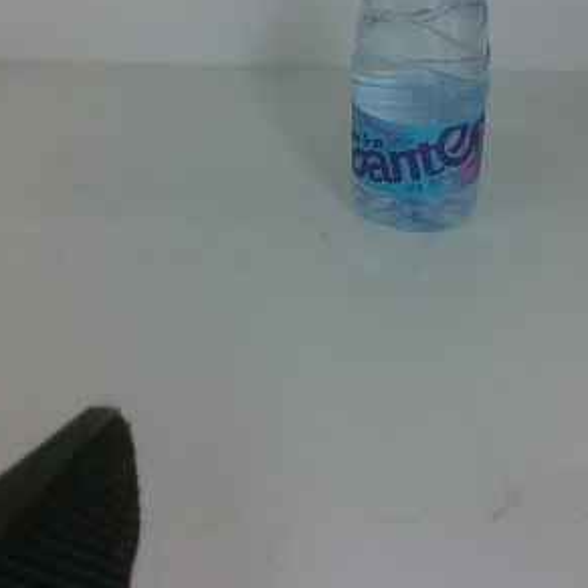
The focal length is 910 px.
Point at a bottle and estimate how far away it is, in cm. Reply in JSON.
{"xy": [419, 65], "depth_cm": 41.2}
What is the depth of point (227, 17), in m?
0.631
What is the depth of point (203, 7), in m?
0.628
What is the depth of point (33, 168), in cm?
51.5
